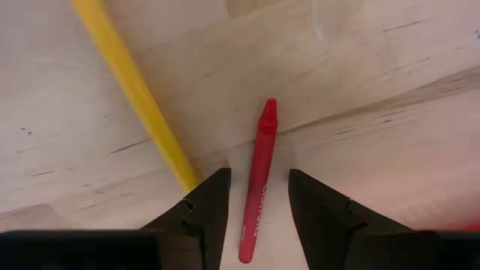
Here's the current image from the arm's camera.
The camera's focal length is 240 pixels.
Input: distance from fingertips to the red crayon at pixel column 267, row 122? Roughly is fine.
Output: Roughly 1 in.
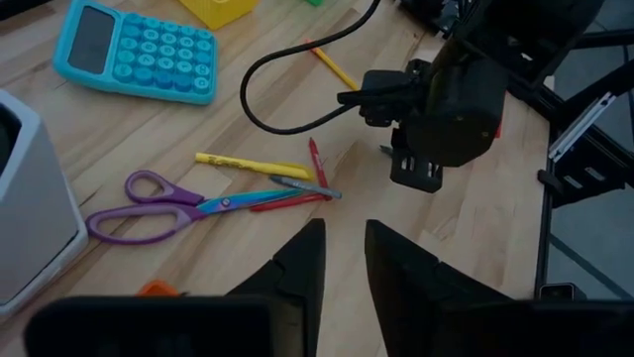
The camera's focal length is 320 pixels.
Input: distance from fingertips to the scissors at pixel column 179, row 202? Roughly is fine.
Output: Roughly 10 in.
